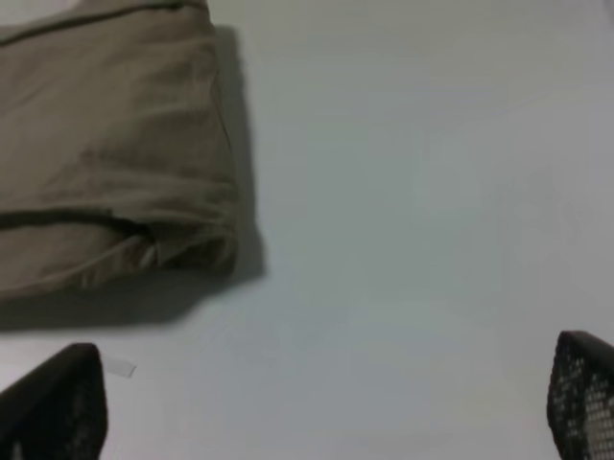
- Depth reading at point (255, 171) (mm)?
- 499 mm
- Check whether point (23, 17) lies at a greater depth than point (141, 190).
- yep
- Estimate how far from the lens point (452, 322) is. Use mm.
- 429 mm
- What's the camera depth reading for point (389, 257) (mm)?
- 457 mm
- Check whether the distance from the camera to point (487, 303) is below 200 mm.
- nope
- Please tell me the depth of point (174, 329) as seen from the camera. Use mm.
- 425 mm
